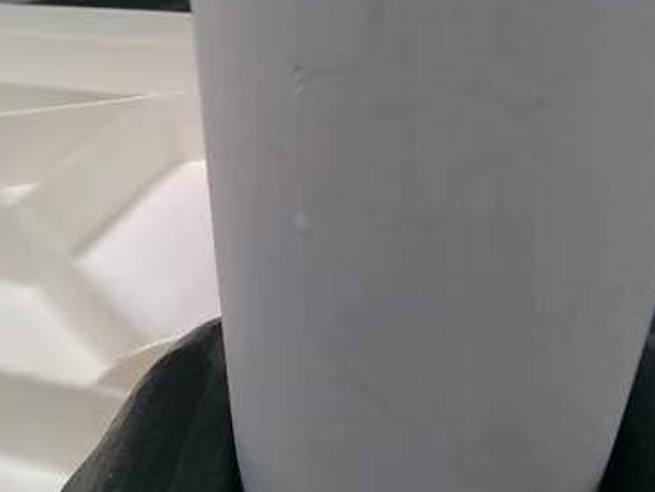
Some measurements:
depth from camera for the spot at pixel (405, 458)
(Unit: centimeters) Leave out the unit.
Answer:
5.7
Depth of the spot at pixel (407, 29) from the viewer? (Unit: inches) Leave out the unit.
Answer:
1.9
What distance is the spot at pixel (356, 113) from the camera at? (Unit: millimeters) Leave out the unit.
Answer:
50
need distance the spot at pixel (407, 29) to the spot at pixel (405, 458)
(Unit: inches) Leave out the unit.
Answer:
1.2
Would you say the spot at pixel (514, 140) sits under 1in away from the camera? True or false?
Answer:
False.
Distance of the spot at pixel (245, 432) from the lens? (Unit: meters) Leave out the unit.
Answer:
0.063
